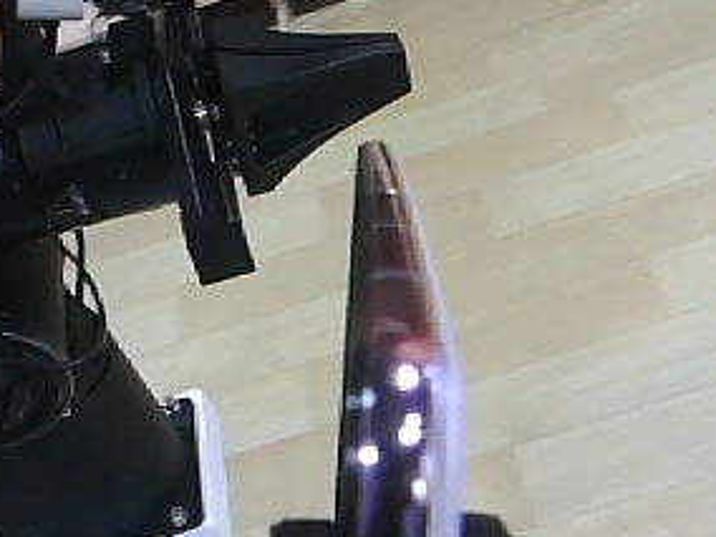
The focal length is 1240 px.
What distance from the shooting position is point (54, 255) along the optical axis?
49.2cm

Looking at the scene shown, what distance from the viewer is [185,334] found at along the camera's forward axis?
1872 mm

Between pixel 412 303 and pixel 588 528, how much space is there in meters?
1.356

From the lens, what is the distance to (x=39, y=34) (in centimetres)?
43.4

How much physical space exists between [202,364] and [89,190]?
1366 mm

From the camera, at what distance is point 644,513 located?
139.5 centimetres

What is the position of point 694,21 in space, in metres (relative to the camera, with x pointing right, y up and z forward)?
(0.542, 0.398, 2.015)

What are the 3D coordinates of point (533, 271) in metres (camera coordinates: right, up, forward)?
(0.243, -0.004, 1.722)

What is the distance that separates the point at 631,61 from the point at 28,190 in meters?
1.661

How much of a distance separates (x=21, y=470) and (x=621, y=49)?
5.406ft

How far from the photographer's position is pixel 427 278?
0.120m

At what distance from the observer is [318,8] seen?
238.9cm

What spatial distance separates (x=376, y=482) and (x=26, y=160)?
0.383m

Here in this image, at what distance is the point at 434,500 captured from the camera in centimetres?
9.2

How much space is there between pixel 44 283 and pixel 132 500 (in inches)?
5.90

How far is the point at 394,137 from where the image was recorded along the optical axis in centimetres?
203.6

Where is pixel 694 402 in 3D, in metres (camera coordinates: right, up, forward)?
(0.403, -0.161, 1.484)

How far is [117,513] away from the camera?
0.579 meters
